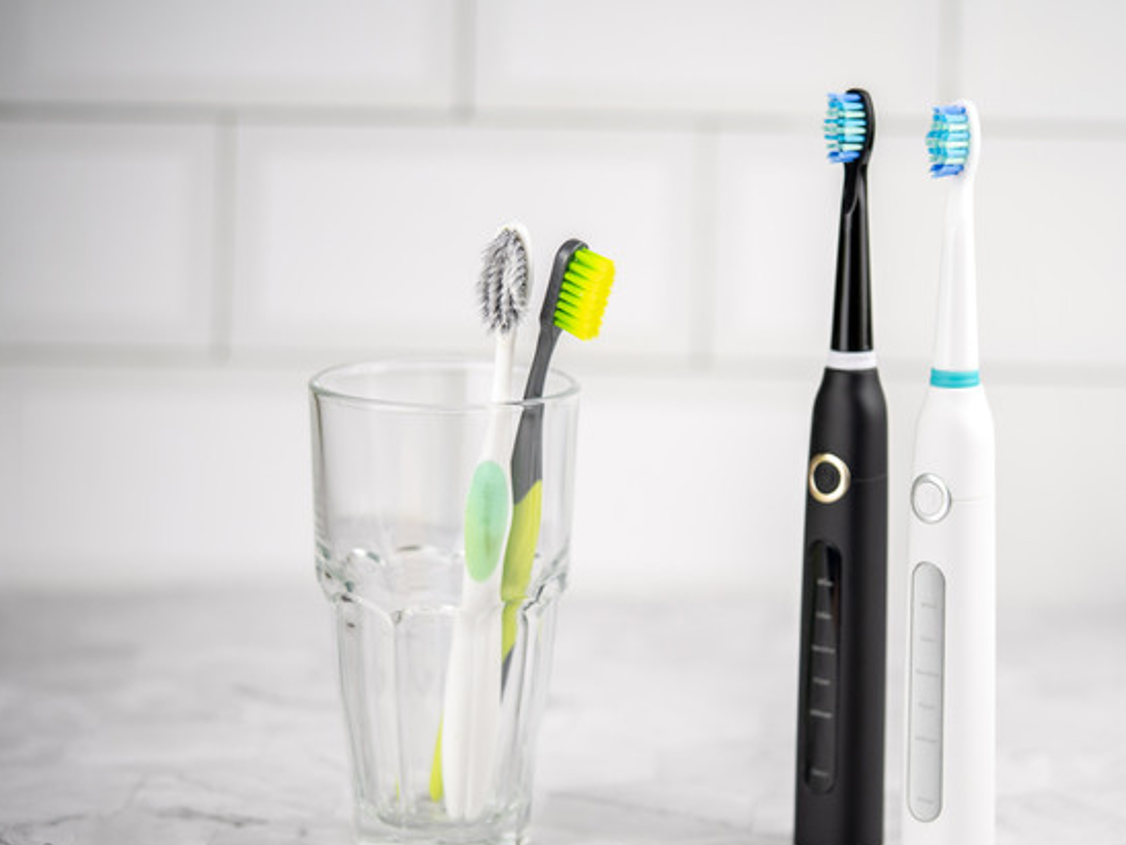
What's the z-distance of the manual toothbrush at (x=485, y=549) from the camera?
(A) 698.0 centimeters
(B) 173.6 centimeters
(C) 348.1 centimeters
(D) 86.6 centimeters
D
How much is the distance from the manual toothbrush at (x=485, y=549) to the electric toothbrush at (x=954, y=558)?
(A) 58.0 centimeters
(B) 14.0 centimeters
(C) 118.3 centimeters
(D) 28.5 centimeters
B
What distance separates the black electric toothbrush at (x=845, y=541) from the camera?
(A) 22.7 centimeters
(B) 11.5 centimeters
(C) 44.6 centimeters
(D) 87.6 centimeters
D
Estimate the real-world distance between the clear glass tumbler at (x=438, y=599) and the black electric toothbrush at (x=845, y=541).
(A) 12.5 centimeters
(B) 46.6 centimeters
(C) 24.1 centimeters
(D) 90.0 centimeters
A
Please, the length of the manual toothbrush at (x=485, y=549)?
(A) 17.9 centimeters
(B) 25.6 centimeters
A
